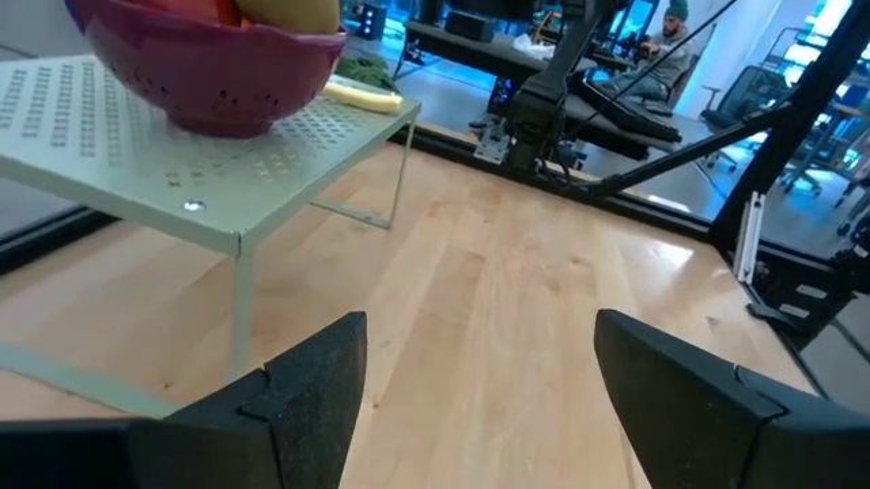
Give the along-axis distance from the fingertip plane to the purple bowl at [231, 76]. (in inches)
5.5 in
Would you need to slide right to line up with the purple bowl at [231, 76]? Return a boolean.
false
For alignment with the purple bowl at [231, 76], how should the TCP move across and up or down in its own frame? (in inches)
left 4.5 in, up 2.4 in
